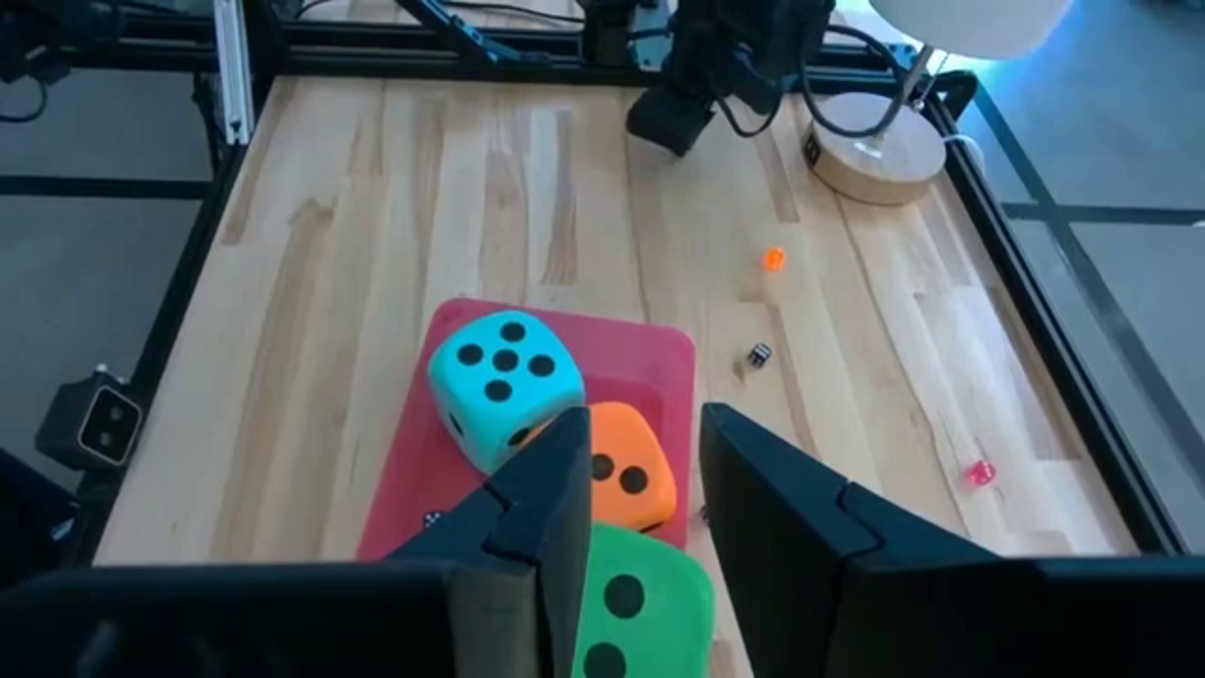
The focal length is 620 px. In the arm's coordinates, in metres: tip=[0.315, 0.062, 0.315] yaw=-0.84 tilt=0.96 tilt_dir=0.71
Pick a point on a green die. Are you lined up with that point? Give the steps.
Green die: at (633, 603)
Going straight down, the gripper lands at: (614, 614)
Offset right in the picture ≈ 0.008 m
Offset up in the picture ≈ 0.004 m
Picture right, in the arm's axes = (cos(yaw), sin(yaw)) = (cos(-0.84), sin(-0.84)) = (0.667, -0.745)
Picture up, in the arm's axes = (-sin(yaw), cos(yaw)) = (0.745, 0.667)
Move = offset right × picture right + offset up × picture up = 0.008 × (0.667, -0.745) + 0.004 × (0.745, 0.667) = (0.008, -0.003) m
Goal = tip + move = (0.315, 0.062) + (0.008, -0.003) = (0.323, 0.059) m
Distance to move = √(0.008² + (-0.003)²) = 0.009 m
Lined up (within 0.02 m)? 0.009 < 0.02, so yes
